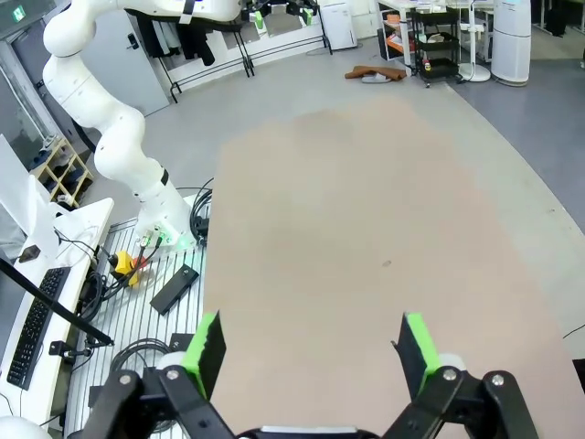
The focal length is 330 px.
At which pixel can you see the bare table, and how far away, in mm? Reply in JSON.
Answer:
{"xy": [366, 229], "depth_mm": 619}

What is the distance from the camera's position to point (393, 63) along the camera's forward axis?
3.092 metres

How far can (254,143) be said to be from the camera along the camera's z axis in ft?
3.068

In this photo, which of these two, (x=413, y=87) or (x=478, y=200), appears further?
(x=413, y=87)

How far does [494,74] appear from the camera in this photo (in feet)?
8.124

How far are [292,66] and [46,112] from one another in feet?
12.507

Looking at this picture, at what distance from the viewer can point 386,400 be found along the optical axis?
16.05 inches

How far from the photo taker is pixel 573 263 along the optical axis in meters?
1.223

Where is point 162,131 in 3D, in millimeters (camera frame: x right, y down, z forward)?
(-1478, -1078, 3386)

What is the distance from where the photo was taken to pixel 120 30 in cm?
296.3

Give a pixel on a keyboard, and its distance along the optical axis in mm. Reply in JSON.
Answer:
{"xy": [36, 325], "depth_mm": 769}

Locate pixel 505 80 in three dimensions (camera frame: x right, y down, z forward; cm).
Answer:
(201.6, -139.1, 240.7)

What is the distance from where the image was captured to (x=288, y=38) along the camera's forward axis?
3737 millimetres

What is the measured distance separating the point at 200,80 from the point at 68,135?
247.2 cm

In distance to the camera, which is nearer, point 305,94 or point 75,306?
point 75,306

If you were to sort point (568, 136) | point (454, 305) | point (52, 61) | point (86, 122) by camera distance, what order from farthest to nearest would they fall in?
1. point (568, 136)
2. point (86, 122)
3. point (52, 61)
4. point (454, 305)

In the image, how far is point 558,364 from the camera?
13.53 inches

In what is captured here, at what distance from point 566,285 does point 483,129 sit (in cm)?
136.0

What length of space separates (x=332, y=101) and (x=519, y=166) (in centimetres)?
172.5
